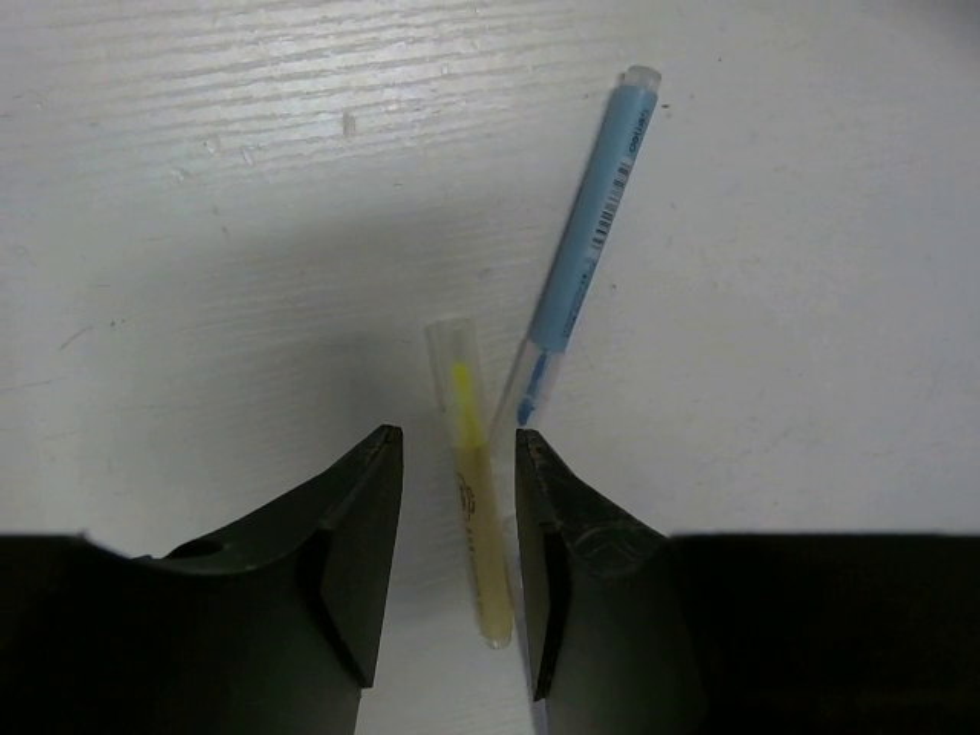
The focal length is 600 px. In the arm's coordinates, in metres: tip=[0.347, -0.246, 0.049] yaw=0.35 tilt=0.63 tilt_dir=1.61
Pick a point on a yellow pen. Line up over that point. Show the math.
Yellow pen: pixel (450, 337)
Where the gripper would land: (434, 393)
Error right in the image: about 0.005 m
Error up in the image: about 0.017 m
Image right, in the arm's axes = (cos(yaw), sin(yaw)) = (cos(0.35), sin(0.35)) = (0.939, 0.343)
Image up, in the arm's axes = (-sin(yaw), cos(yaw)) = (-0.343, 0.939)
Move = error right * image right + error up * image up = 0.005 * (0.939, 0.343) + 0.017 * (-0.343, 0.939) = (-0.001, 0.018) m
New position = tip + move = (0.347, -0.246) + (-0.001, 0.018) = (0.346, -0.228) m
Distance to move = sqrt((-0.001)^2 + 0.018^2) = 0.018 m
Lined up already (within 0.02 m)? 0.018 < 0.02, so yes
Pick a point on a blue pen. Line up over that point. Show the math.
Blue pen: pixel (634, 98)
Where the gripper would land: (434, 393)
Error right in the image: about 0.056 m
Error up in the image: about 0.084 m
Image right, in the arm's axes = (cos(yaw), sin(yaw)) = (cos(0.35), sin(0.35)) = (0.939, 0.343)
Image up, in the arm's axes = (-sin(yaw), cos(yaw)) = (-0.343, 0.939)
Move = error right * image right + error up * image up = 0.056 * (0.939, 0.343) + 0.084 * (-0.343, 0.939) = (0.024, 0.098) m
New position = tip + move = (0.347, -0.246) + (0.024, 0.098) = (0.371, -0.148) m
Distance to move = sqrt(0.024^2 + 0.098^2) = 0.101 m
Lined up already (within 0.02 m)? 0.101 >= 0.02, so no
